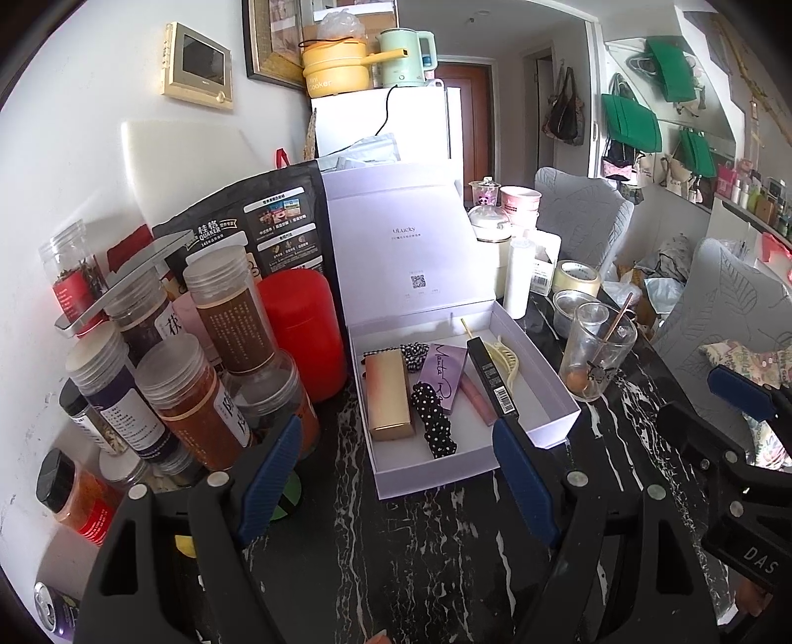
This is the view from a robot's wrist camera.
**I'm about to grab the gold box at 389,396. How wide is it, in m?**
0.047 metres

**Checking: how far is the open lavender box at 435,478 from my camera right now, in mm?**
270 millimetres

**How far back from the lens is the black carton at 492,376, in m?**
0.339 metres

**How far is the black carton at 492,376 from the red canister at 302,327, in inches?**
8.7 inches

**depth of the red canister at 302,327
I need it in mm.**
307 millimetres

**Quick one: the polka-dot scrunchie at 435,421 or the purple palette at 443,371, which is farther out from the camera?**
the purple palette

